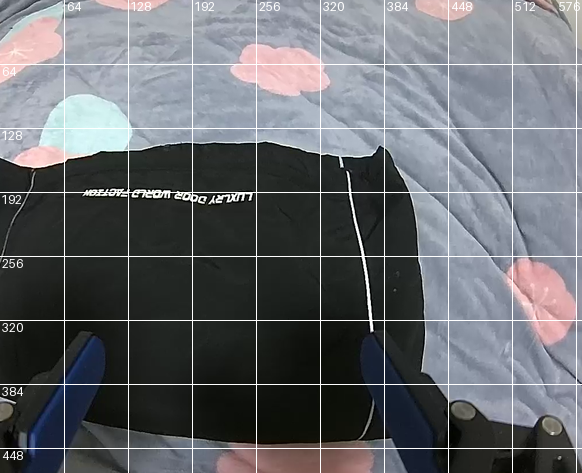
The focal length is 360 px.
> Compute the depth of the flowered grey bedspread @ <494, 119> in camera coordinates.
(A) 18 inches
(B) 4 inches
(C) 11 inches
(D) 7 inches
A
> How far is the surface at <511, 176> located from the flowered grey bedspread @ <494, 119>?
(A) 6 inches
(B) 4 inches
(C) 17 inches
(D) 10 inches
B
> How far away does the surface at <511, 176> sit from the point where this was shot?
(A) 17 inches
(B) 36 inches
A
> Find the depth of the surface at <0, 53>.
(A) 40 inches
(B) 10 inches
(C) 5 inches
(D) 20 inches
D
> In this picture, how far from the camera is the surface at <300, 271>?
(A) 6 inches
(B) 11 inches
B
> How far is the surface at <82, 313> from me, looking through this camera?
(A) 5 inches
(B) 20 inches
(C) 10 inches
C
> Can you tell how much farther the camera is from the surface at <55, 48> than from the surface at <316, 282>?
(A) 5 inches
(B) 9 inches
B
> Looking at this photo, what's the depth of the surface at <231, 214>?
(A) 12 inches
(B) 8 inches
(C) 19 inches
A
